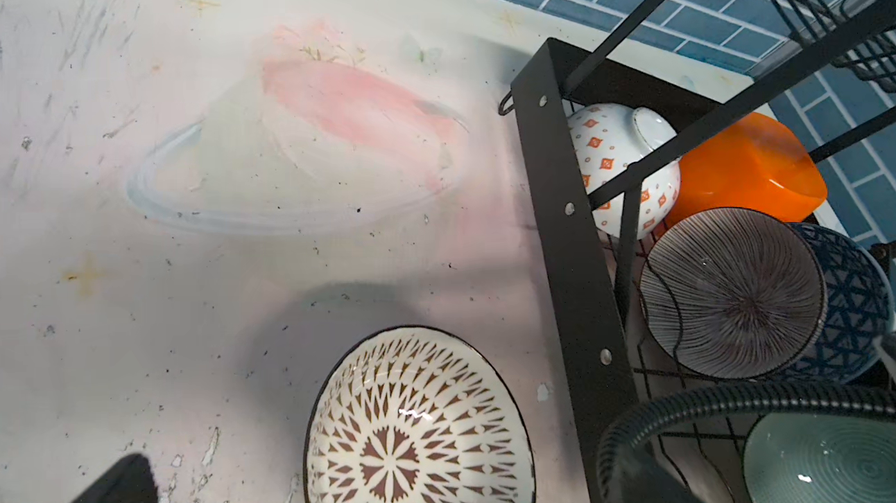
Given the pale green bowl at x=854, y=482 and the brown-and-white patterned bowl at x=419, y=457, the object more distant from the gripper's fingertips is the pale green bowl.
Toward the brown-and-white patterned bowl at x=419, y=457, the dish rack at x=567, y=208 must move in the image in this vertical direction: down.
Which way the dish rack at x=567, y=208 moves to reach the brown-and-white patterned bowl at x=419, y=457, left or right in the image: left.
